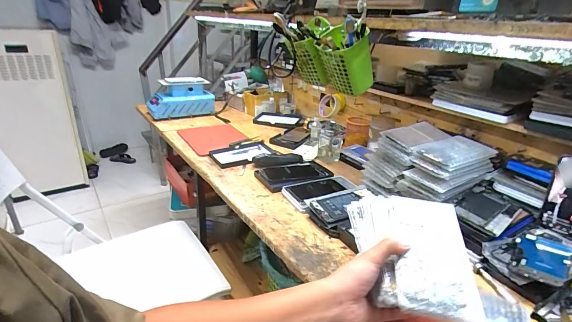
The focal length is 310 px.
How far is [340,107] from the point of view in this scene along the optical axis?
3.707ft

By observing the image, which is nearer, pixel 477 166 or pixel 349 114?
pixel 477 166

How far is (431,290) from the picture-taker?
36.5 centimetres

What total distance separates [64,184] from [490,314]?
192.7 centimetres

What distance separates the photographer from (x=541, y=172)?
609 mm

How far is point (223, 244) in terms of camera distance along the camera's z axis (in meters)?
1.37

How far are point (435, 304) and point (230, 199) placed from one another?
47.2 centimetres

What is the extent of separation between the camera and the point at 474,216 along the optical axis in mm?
572

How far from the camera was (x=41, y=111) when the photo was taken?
1.52 metres

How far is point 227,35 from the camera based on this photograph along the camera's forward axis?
7.014 feet

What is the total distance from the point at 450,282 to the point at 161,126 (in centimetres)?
97.2

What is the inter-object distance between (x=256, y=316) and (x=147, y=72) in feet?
5.07

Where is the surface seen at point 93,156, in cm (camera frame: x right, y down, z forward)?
(-121.1, -3.1, 195.9)

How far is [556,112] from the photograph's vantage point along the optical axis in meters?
0.58

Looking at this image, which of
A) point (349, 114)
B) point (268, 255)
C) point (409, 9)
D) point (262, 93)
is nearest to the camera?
point (409, 9)

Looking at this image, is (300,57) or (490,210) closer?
(490,210)

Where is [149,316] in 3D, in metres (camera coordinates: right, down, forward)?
(-0.160, 0.182, 0.366)

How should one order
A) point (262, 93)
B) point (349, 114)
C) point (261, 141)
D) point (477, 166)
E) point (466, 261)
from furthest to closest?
point (262, 93), point (349, 114), point (261, 141), point (477, 166), point (466, 261)

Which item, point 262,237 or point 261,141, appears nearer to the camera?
point 262,237

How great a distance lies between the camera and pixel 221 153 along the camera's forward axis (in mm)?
923

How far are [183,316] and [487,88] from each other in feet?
2.47

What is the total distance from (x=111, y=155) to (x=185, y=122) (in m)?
1.31

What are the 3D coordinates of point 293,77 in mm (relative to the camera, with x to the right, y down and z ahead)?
(30, -340, 1274)
